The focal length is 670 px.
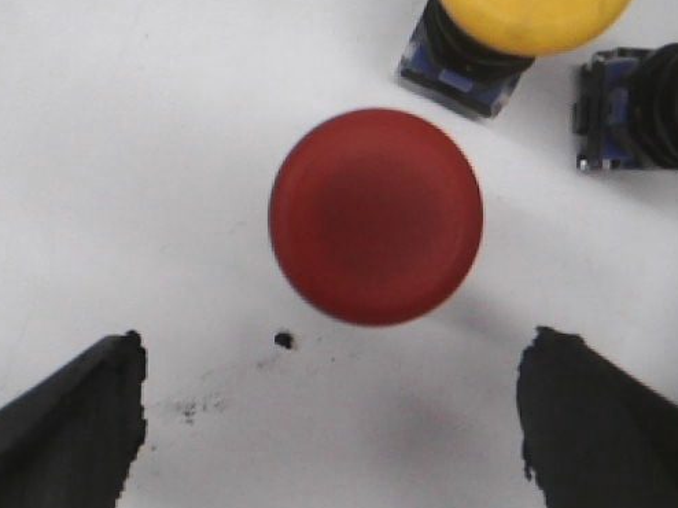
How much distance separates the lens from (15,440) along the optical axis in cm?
8.0

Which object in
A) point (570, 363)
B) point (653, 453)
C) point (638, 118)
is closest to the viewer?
point (653, 453)

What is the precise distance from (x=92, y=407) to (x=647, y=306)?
0.157m

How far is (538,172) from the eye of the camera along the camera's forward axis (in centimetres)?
19.4

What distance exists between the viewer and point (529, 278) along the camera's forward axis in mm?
195

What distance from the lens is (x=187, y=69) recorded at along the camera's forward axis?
0.194m

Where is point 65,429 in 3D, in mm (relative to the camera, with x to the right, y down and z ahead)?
(-35, 22, 88)

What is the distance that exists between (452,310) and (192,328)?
0.075 meters

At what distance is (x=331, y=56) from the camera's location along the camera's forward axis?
0.193 metres

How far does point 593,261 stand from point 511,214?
0.088 feet

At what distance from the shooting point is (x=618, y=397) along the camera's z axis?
92mm

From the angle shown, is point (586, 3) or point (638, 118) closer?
point (586, 3)

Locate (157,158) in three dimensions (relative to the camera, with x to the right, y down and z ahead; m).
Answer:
(-0.053, -0.028, 0.195)

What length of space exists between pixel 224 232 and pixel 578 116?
0.105 meters

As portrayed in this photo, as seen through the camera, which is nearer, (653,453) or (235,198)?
(653,453)

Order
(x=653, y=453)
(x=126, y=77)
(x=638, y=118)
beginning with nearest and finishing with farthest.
(x=653, y=453) → (x=638, y=118) → (x=126, y=77)

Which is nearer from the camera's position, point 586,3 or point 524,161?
point 586,3

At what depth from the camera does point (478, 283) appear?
0.195 meters

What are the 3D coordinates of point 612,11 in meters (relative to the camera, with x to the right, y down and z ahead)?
(0.049, -0.043, 0.119)

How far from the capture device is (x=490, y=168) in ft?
0.638

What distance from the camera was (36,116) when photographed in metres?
0.194

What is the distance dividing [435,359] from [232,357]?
2.32 inches

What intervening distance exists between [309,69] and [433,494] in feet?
0.419
